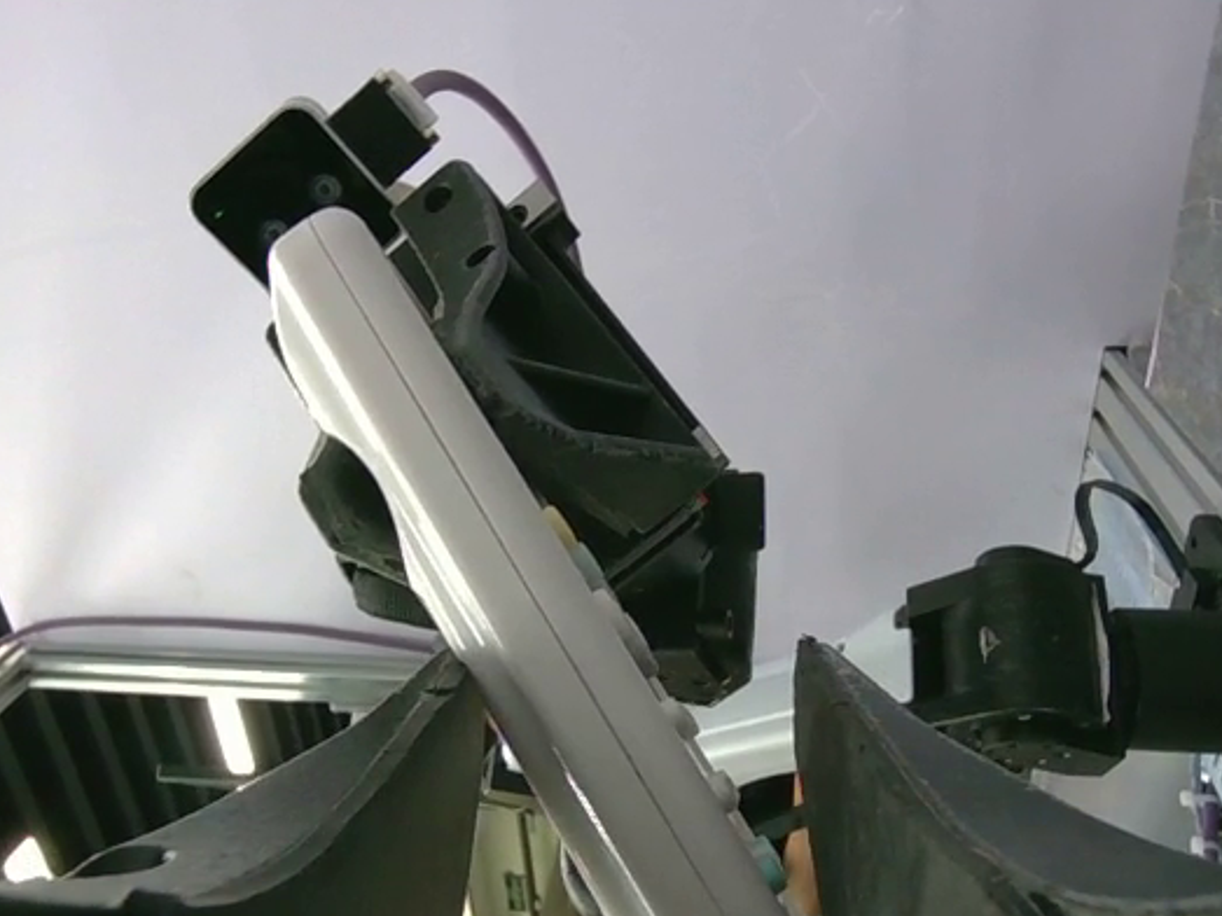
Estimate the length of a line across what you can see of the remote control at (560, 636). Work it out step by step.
Real span ≈ 2.1 cm
Edges: (479, 684), (616, 604)
Span in the image = √((616 - 479)² + (684 - 604)²) = 159 px
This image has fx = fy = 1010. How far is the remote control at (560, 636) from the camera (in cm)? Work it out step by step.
Distance from the camera = focal length × real span / span in the image = 1010 × 2.1 / 159 = 13.3 cm
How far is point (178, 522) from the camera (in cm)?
84.2
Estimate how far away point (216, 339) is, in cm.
75.6
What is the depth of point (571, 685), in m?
0.12
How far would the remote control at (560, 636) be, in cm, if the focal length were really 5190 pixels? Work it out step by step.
Distance from the camera = focal length × real span / span in the image = 5190 × 2.1 / 159 = 68.5 cm
